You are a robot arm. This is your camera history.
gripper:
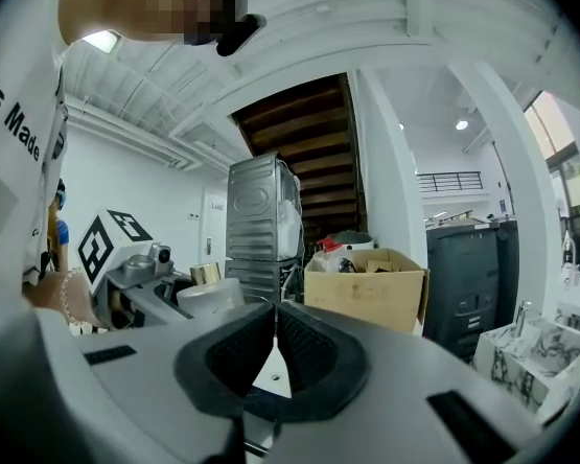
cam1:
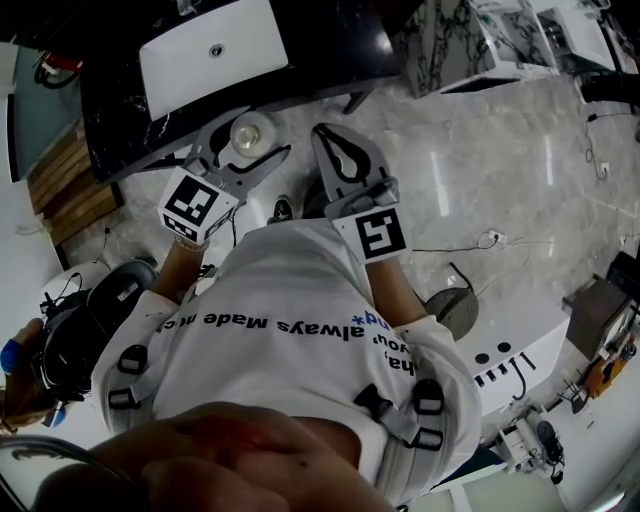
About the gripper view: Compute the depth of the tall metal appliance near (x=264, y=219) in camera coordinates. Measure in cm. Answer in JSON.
{"estimate_cm": 112.0}
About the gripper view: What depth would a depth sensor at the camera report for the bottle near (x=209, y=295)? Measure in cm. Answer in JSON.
{"estimate_cm": 12.0}
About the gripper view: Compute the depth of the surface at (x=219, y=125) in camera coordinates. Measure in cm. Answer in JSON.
{"estimate_cm": 149.4}
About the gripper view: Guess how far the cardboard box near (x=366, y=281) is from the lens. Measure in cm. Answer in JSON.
{"estimate_cm": 60.3}
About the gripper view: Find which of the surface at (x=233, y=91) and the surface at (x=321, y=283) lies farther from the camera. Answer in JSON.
{"estimate": "surface at (x=233, y=91)"}
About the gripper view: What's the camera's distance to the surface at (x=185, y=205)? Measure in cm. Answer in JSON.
{"estimate_cm": 221.8}
